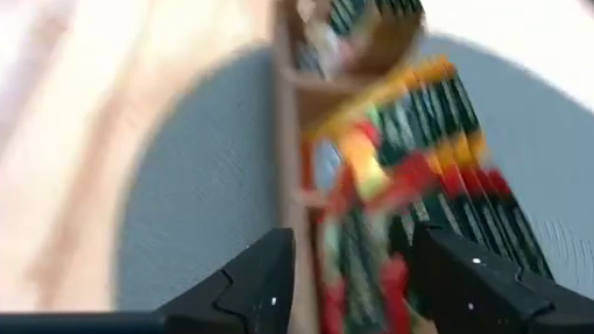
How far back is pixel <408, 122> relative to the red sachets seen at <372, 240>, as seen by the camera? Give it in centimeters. 2.2 cm
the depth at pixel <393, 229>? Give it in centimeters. 12.9 cm
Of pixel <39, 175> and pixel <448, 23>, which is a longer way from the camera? Pixel <448, 23>
